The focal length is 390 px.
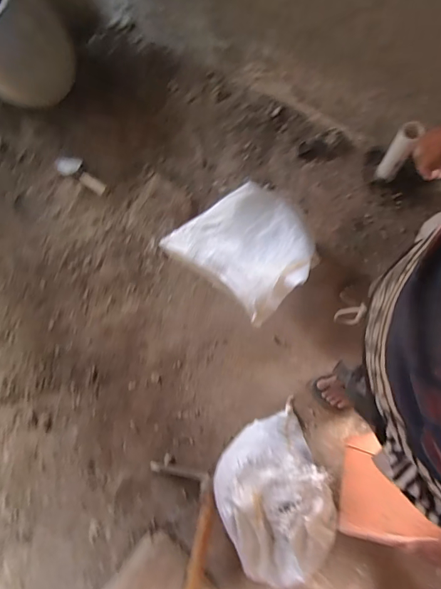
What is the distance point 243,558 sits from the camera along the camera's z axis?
39.55 inches

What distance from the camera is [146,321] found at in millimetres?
1414

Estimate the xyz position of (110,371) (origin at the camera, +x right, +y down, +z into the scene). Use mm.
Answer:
(-371, 255, 1393)

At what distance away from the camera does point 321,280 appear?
136.3 cm

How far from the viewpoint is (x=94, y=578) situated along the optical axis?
48.77 inches

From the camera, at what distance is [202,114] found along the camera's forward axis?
4.889 ft

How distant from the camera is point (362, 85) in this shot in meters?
1.084

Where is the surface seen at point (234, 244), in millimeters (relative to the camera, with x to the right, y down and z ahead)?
(40, -136, 1046)

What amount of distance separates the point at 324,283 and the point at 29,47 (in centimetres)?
133.4

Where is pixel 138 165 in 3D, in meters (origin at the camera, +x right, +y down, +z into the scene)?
(-0.320, -0.510, 1.529)

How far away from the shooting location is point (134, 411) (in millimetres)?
1357

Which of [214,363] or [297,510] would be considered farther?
[214,363]

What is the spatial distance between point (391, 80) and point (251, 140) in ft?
1.721

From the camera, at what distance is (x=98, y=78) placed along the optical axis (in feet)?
4.973

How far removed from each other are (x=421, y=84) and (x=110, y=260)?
1.163 m

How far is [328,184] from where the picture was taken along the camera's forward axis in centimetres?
135.6

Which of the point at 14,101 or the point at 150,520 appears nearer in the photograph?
the point at 150,520

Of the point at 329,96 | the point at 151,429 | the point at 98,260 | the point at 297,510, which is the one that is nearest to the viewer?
the point at 297,510

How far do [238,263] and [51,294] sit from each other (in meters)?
0.798

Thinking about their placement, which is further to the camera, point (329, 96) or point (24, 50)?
point (24, 50)

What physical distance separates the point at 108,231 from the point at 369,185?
977 mm

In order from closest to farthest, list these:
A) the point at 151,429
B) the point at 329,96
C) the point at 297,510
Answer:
the point at 297,510
the point at 329,96
the point at 151,429

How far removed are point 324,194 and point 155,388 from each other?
891 mm
